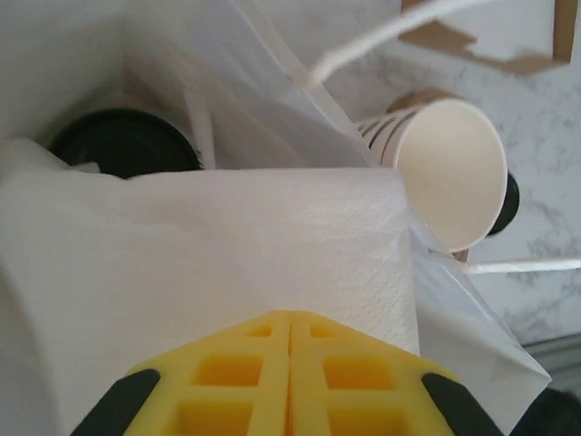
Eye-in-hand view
<question>Tell me how far into the scene point [294, 297] sits, measured from the camera. Report lengths in millimeters. Roughly is fine. Leave out the unit.</question>
<answer>116</answer>
<question>Tell me how far into the scene point [523, 33] sits, measured from the camera. Report lengths in millimeters. Roughly is fine. Leave out the unit.</question>
<answer>448</answer>
<question>Tell me how far into the scene point [351, 358] sits, measured from the camera. Report lengths in millimeters. Roughly is fine. Leave out the unit.</question>
<answer>71</answer>
<question>Tell me how far into the scene point [430, 129] sits, measured from the camera. Report lengths in millimeters. Roughly is fine. Leave out the unit.</question>
<answer>226</answer>
<question>Tell me how far into the scene point [62, 125] sits, measured from the camera. Report lengths in millimeters. Roughly is fine. Leave out the unit.</question>
<answer>210</answer>
